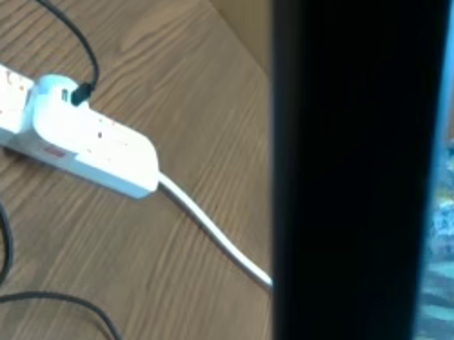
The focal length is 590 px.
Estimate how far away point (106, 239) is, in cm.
54.4
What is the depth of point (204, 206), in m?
0.678
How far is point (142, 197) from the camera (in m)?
0.601
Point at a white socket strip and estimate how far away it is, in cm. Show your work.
Location: (11, 110)
Opposite edges: (39, 158), (70, 81)
Span in the image = √((70 − 39)² + (158 − 81)²) = 83 px
Actual span ≈ 7.0 cm
Distance = focal length × actual span / span in the image = 590 × 7.0 / 83 = 49.8 cm
